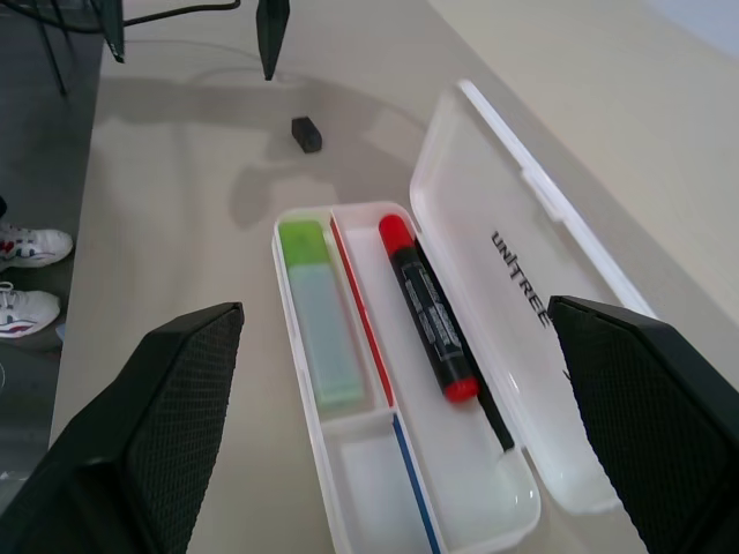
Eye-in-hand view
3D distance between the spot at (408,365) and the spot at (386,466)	5.4 cm
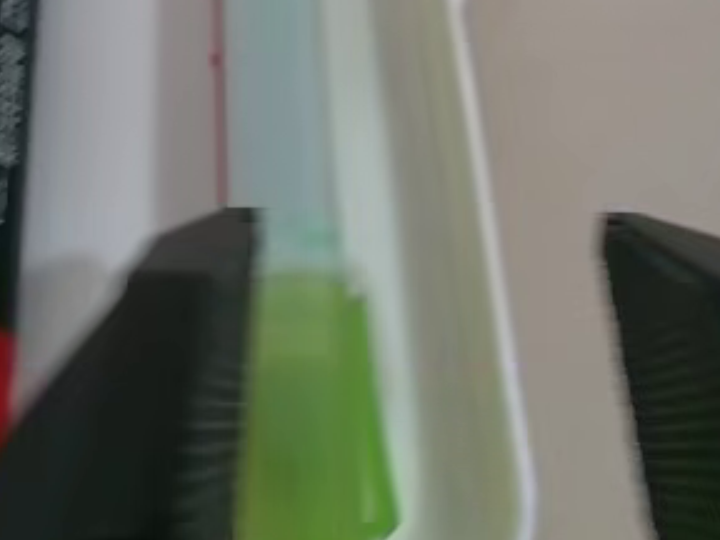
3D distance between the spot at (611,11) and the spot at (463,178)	5.2 cm
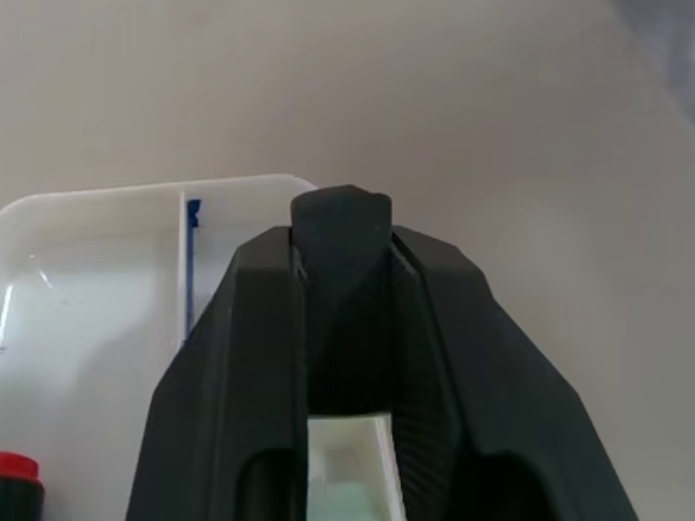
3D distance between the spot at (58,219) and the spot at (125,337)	3.8 cm
